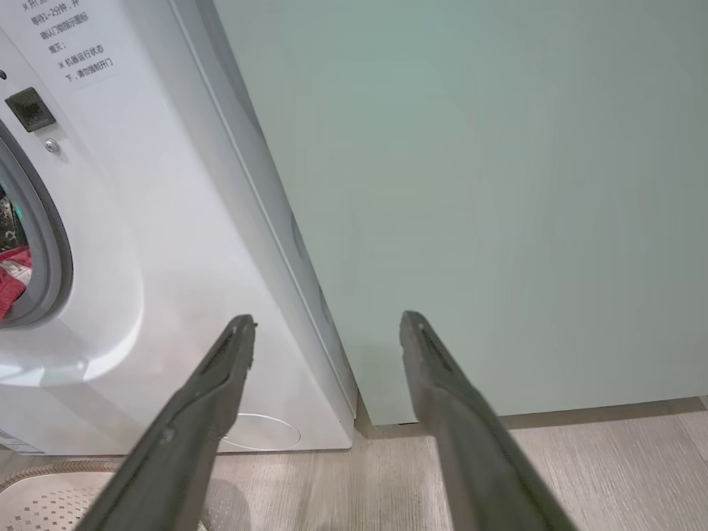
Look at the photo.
Query: In this picture, how far from the camera is the pale green cabinet at <515, 185>?
Result: 8.8 inches
Query: What is the distance between the camera and the point at <230, 158>?
Result: 8.9 inches
Query: Which object has the greater depth, the washing machine at <147, 259> or the point at <647, 453>?
Result: the point at <647, 453>
Query: What distance is the point at <37, 445> from the camera at?
Result: 20.6 inches
Query: Quick one: depth of the point at <76, 194>?
Result: 9.4 inches
Query: Please tell me the depth of the point at <590, 371> as seen from the camera.
Result: 14.0 inches
Query: Depth estimate for the point at <453, 178>, please.
Result: 8.7 inches
Query: Looking at this photo, what's the depth of the point at <635, 302>?
Result: 11.5 inches
